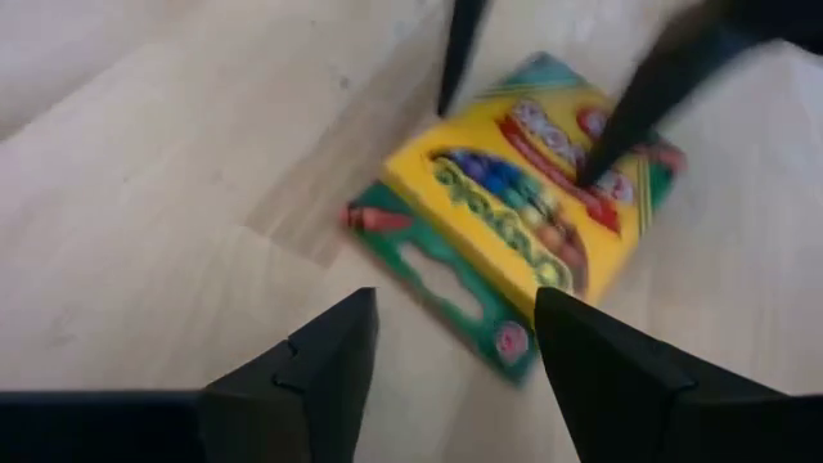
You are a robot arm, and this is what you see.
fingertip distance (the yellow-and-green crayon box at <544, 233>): 4.4 centimetres
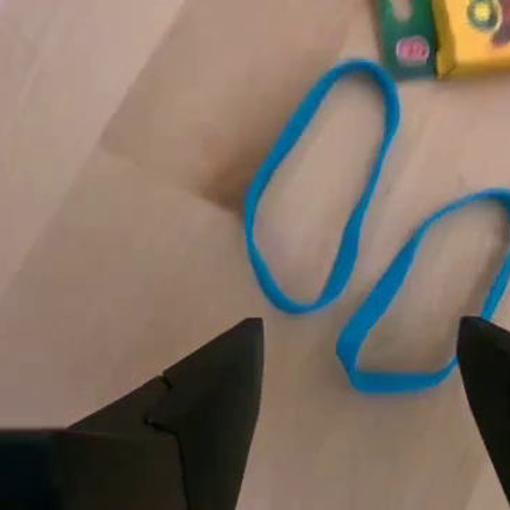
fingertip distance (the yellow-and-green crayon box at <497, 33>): 9.9 centimetres
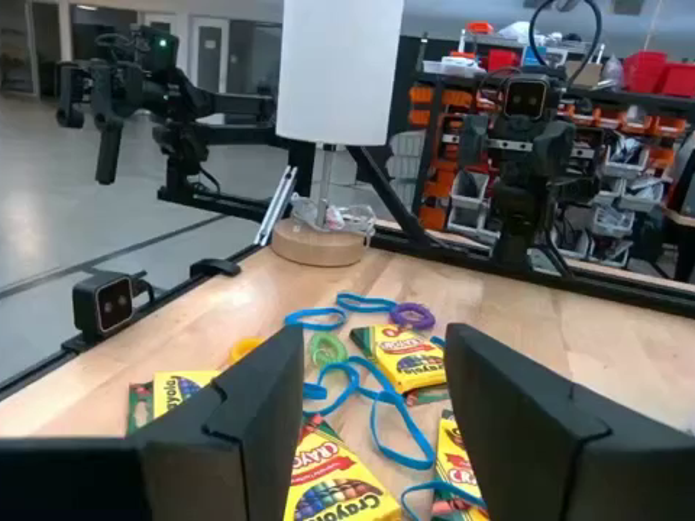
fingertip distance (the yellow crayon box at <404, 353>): 35.0 centimetres
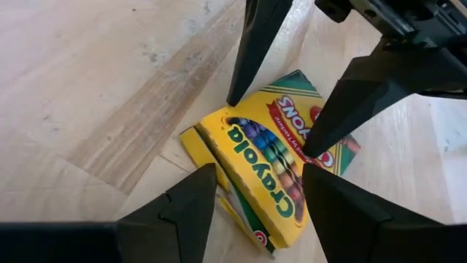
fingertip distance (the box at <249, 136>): 1.8 centimetres
